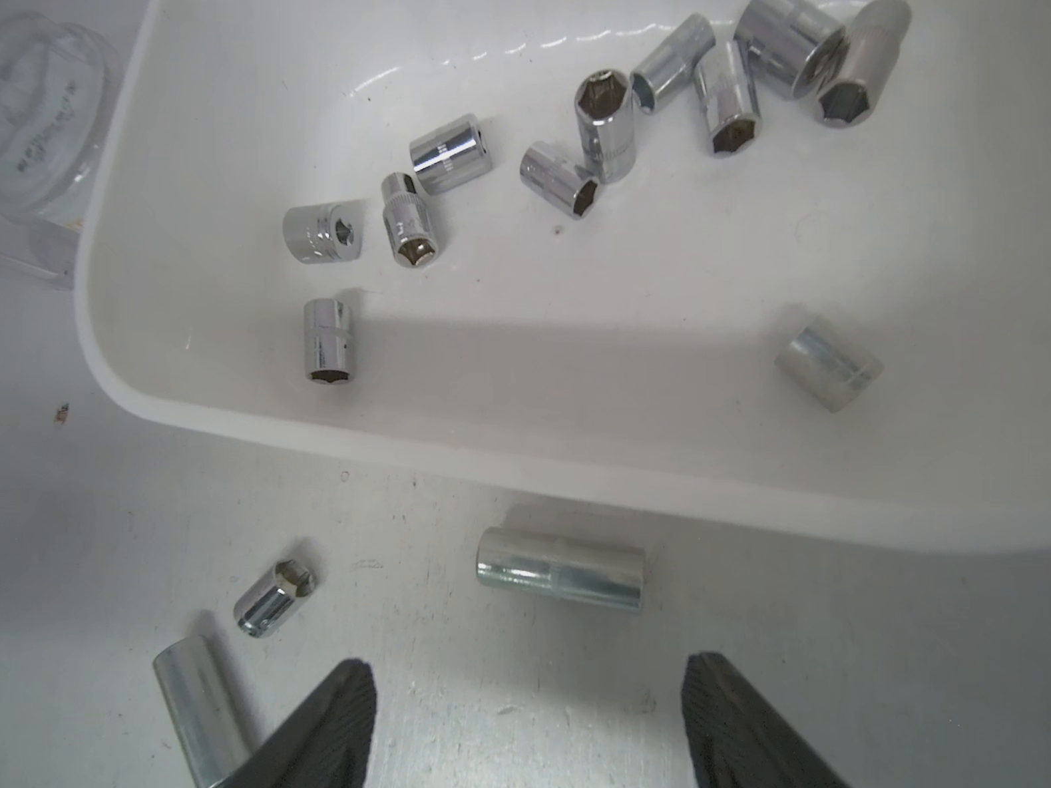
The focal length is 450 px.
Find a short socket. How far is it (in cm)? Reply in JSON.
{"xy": [603, 98], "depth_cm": 13.6}
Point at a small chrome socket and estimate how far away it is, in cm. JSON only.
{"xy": [665, 73], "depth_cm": 14.3}
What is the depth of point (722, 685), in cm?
7.8
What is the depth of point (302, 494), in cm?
16.6
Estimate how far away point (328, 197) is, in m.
0.184
